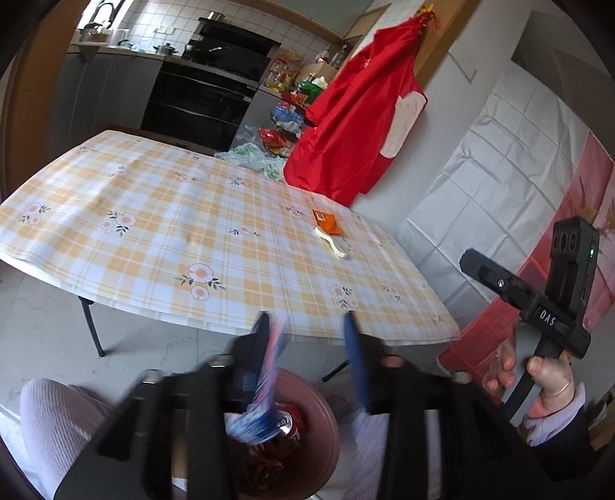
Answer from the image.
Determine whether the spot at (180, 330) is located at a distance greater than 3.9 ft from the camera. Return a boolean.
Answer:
false
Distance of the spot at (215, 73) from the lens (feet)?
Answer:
4.6 ft
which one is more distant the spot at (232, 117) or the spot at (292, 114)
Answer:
the spot at (232, 117)
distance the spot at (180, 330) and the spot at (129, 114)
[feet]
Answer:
6.5 ft
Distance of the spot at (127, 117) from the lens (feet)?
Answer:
4.5 ft
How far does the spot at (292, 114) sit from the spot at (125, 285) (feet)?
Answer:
5.0 ft
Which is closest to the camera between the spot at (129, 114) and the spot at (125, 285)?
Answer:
the spot at (125, 285)
